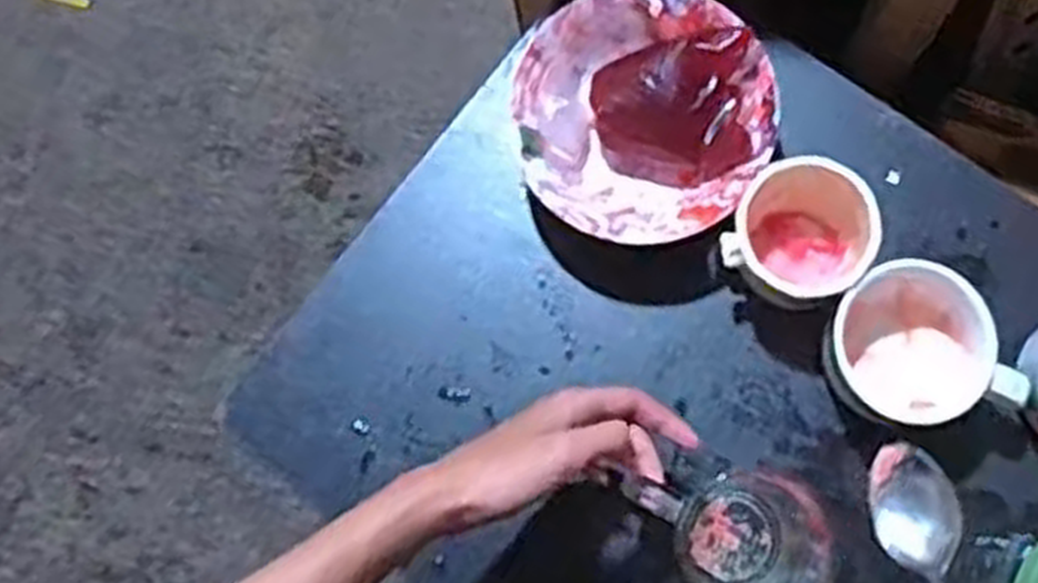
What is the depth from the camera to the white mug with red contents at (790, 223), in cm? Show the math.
Opposite edges: (720, 237), (882, 237)
Real size across the view ≈ 9.3 cm
Size in pixels = 882 - 720 = 162 px
Focal length ≈ 1090 px
Depth = focal length × real size / size in pixels = 1090 × 9.3 / 162 = 62.6 cm
